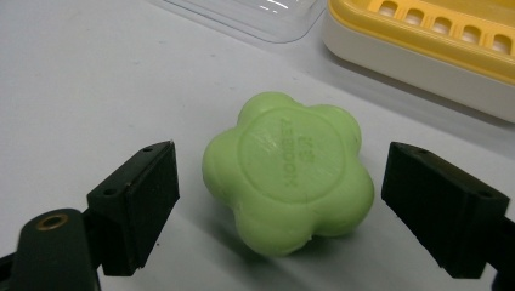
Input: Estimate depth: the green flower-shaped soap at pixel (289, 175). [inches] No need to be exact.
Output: Approximately 4 in
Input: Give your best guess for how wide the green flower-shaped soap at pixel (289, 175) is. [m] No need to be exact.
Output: Approximately 0.06 m
